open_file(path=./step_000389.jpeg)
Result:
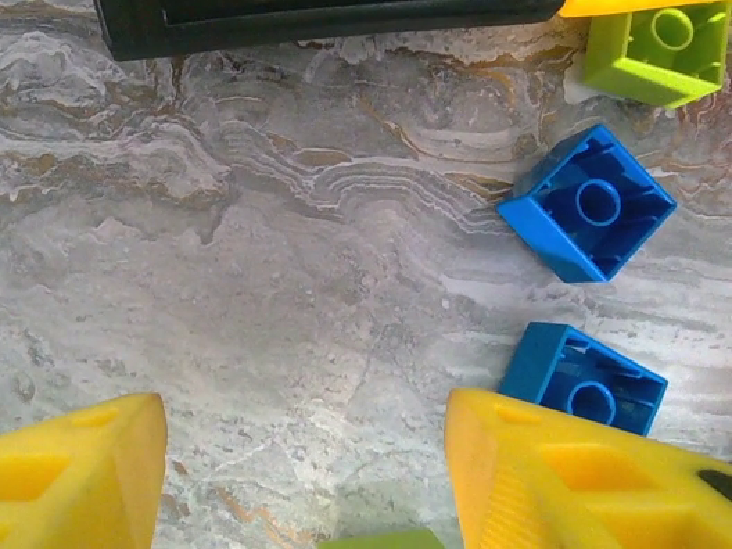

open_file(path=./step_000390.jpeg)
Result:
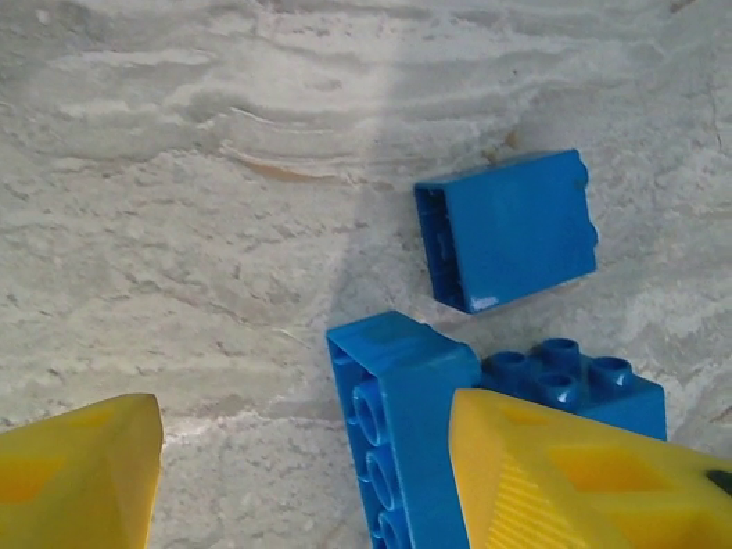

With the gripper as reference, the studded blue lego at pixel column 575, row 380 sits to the right.
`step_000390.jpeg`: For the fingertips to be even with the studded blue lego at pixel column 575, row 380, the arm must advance 29 mm.
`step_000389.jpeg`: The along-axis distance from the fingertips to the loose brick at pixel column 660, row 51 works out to 96 mm.
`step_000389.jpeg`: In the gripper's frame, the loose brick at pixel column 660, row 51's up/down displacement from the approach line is 48 mm up.
